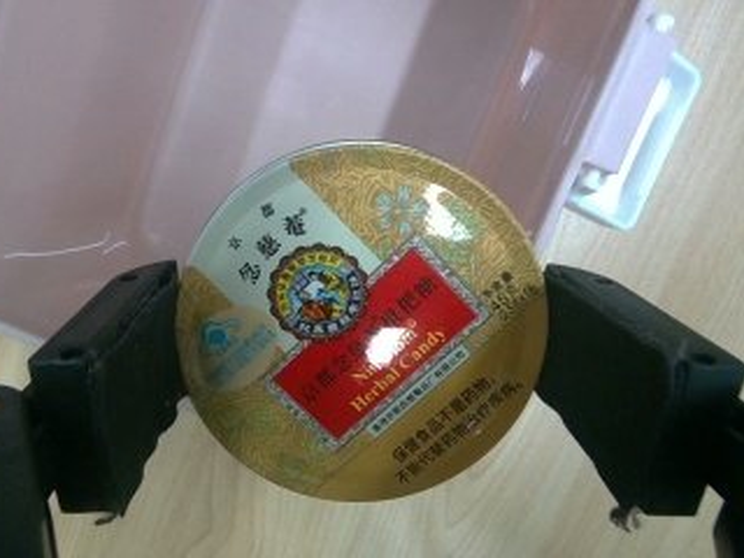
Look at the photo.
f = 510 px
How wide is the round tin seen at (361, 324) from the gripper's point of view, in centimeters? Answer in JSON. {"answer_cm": 6.6}
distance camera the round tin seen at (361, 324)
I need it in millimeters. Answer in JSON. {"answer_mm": 87}
